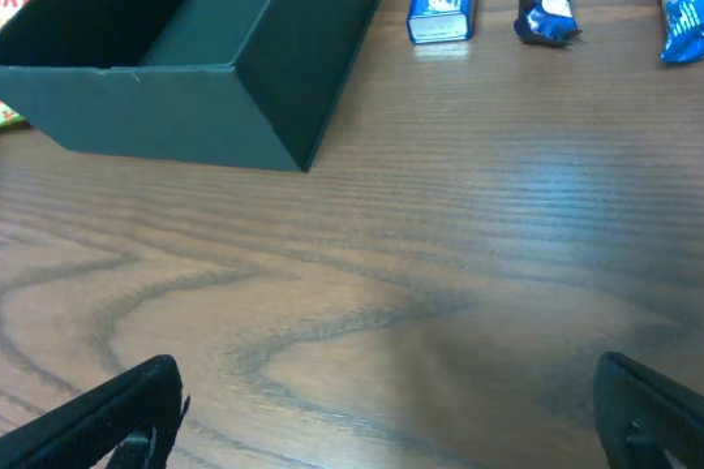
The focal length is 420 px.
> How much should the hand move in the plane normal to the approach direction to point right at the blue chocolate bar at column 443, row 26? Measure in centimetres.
3.8 centimetres to the right, then 7.9 centimetres up
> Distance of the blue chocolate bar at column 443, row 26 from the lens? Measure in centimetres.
26.4 centimetres
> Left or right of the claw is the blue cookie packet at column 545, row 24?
right
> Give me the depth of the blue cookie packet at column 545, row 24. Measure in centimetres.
23.4 centimetres
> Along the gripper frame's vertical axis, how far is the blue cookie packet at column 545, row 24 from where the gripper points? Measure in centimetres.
8.0 centimetres up
